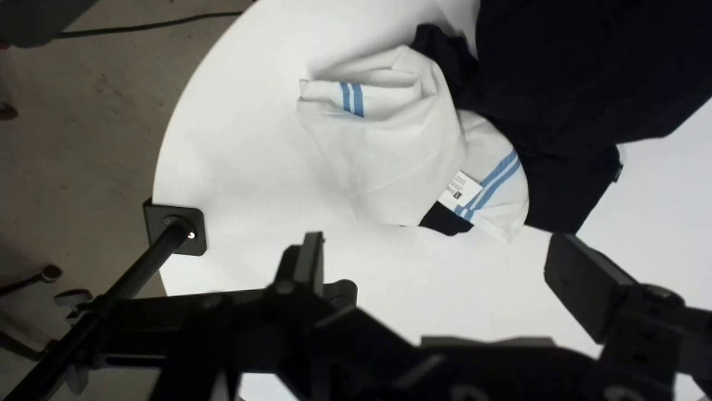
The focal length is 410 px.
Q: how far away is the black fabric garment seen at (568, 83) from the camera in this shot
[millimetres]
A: 391
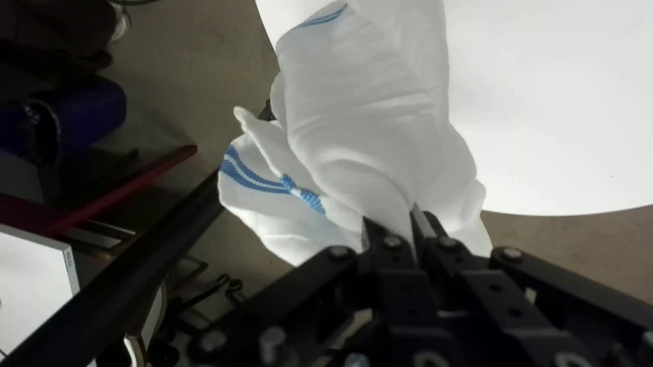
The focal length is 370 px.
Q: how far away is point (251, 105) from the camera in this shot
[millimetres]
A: 1566
